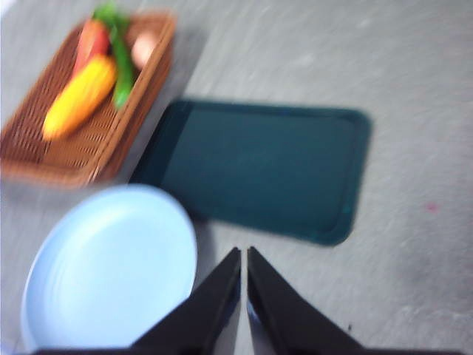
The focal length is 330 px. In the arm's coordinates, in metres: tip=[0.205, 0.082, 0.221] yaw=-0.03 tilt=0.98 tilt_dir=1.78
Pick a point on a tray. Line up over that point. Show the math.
Tray: at (278, 169)
Going straight down, the gripper lands at: (318, 332)
Gap right in the image ≈ -0.024 m
Gap up in the image ≈ 0.162 m
Image right, in the arm's axes = (cos(yaw), sin(yaw)) = (cos(-0.03), sin(-0.03)) = (1.000, -0.030)
Image up, in the arm's axes = (-sin(yaw), cos(yaw)) = (0.030, 1.000)
Move = gap right × image right + gap up × image up = -0.024 × (1.000, -0.030) + 0.162 × (0.030, 1.000) = (-0.019, 0.163) m
Goal = tip + move = (0.205, 0.082) + (-0.019, 0.163) = (0.186, 0.245) m
Distance to move = √((-0.019)² + 0.163²) = 0.164 m
Lined up before the move (within 0.02 m)? 0.164 ≥ 0.02, so no
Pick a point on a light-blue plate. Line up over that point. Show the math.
Light-blue plate: at (114, 266)
Going straight down, the gripper lands at: (318, 332)
Gap right in the image ≈ -0.216 m
Gap up in the image ≈ 0.072 m
Image right, in the arm's axes = (cos(yaw), sin(yaw)) = (cos(-0.03), sin(-0.03)) = (1.000, -0.030)
Image up, in the arm's axes = (-sin(yaw), cos(yaw)) = (0.030, 1.000)
Move = gap right × image right + gap up × image up = -0.216 × (1.000, -0.030) + 0.072 × (0.030, 1.000) = (-0.214, 0.078) m
Goal = tip + move = (0.205, 0.082) + (-0.214, 0.078) = (-0.009, 0.160) m
Distance to move = √((-0.214)² + 0.078²) = 0.228 m
Lined up before the move (within 0.02 m)? 0.228 ≥ 0.02, so no
